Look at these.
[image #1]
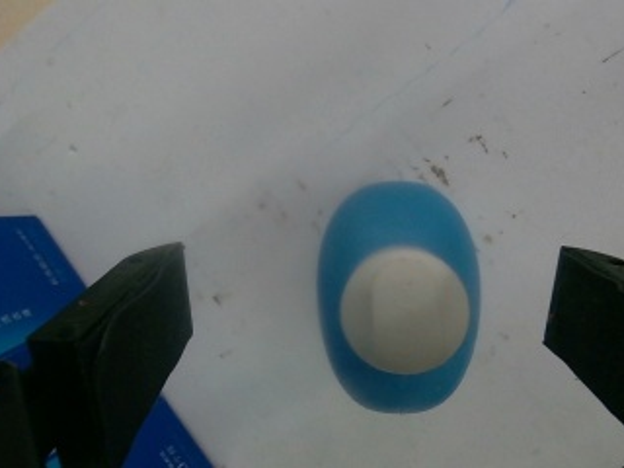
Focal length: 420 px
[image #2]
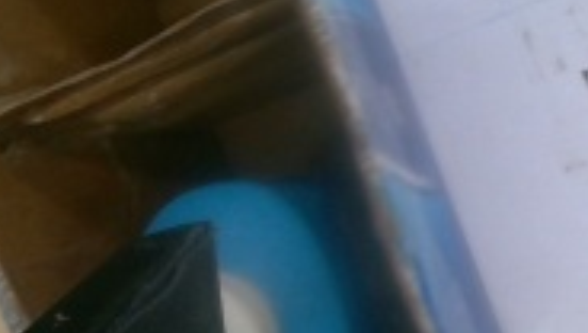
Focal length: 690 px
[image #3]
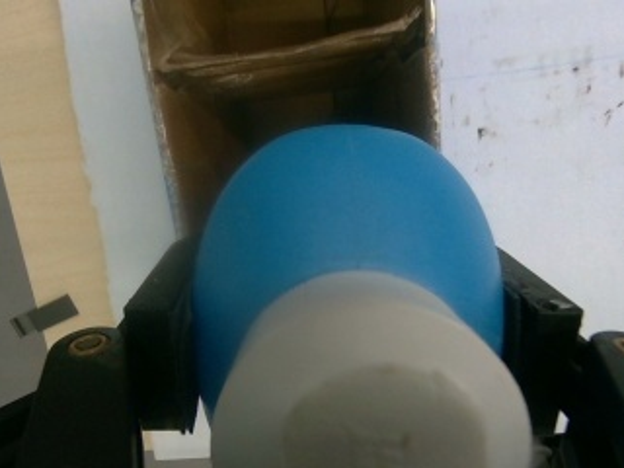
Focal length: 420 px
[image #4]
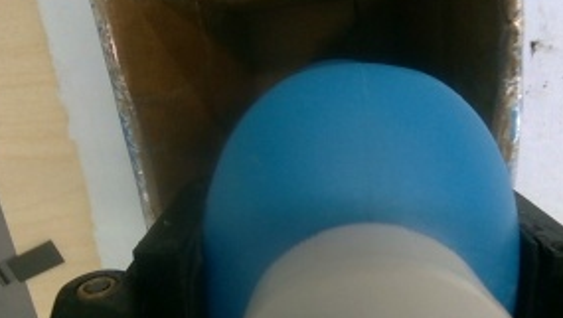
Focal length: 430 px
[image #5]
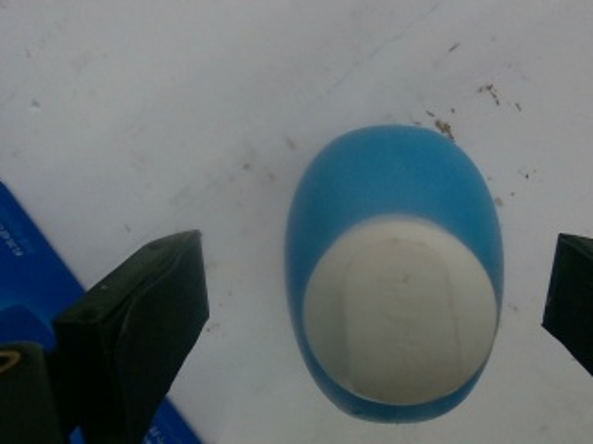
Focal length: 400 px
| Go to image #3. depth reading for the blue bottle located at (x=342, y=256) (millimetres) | 72 |
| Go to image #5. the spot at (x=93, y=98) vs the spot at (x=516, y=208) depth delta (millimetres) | 39 |
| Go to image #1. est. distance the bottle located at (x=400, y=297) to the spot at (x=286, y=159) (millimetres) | 210 |
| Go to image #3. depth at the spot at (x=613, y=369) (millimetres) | 65 |
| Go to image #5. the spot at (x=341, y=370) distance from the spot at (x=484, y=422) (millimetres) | 249 |
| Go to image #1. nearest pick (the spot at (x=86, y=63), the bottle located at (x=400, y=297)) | bottle located at (x=400, y=297) |
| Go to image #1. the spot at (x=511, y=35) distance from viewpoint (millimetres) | 271 |
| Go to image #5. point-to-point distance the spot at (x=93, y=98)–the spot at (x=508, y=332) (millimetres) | 308 |
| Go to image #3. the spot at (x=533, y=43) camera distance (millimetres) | 304 |
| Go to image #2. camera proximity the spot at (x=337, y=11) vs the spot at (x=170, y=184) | spot at (x=337, y=11) |
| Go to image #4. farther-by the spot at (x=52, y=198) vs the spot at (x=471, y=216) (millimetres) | 244 |
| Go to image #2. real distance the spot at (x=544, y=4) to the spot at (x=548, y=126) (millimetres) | 54 |
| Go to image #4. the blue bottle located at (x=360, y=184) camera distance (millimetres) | 72 |
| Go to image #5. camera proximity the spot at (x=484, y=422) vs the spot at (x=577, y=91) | spot at (x=577, y=91) |
